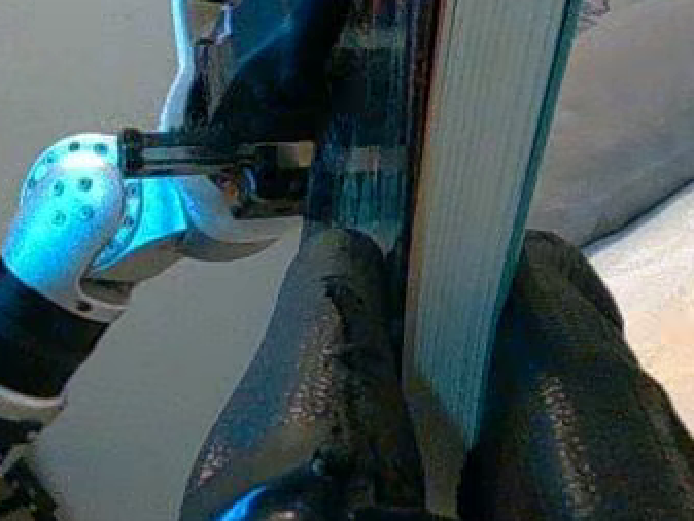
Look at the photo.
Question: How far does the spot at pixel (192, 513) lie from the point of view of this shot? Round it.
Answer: Depth: 6 centimeters.

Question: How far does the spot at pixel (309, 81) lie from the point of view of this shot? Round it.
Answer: Depth: 20 centimeters.

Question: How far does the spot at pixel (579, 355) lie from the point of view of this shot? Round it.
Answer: Depth: 7 centimeters.

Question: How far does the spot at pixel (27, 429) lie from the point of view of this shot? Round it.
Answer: Depth: 35 centimeters.

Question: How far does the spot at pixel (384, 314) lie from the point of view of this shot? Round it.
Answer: Depth: 7 centimeters.

